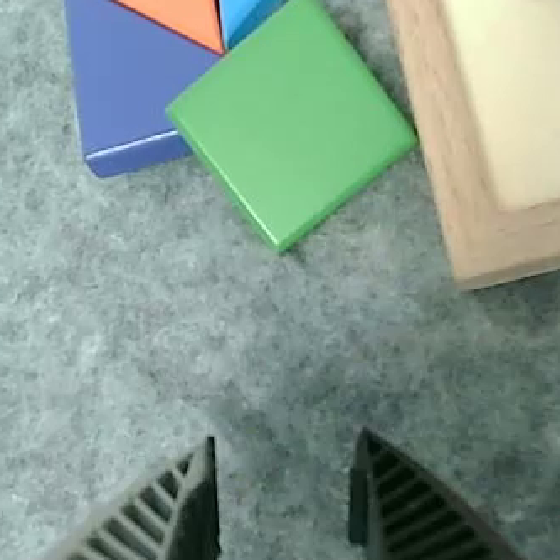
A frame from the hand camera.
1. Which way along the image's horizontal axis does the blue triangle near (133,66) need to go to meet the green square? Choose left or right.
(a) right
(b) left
(a) right
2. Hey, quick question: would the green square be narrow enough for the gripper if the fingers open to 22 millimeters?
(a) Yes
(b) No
(b) No
